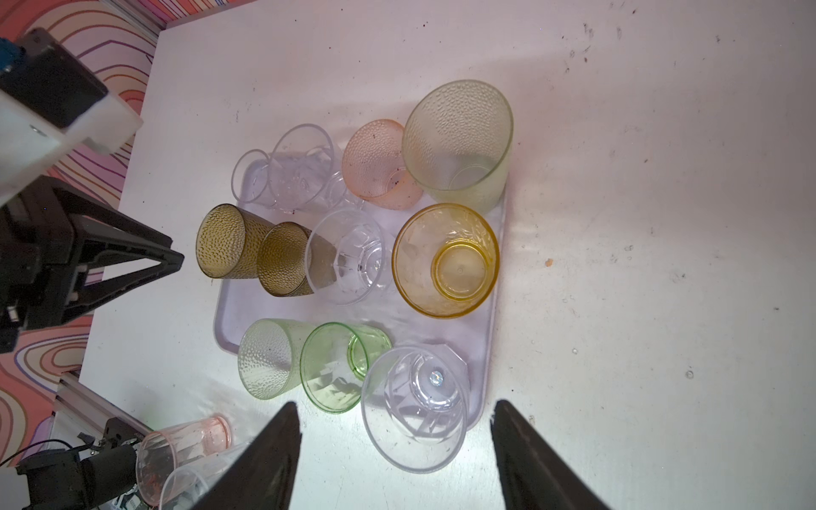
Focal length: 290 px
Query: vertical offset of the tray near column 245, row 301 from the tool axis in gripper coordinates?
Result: Down by 6.2 inches.
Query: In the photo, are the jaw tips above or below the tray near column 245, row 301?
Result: Below.
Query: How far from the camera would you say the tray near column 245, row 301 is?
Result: 16.3 inches.
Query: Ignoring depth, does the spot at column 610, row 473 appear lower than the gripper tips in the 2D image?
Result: Yes.
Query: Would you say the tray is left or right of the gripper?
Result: Left.
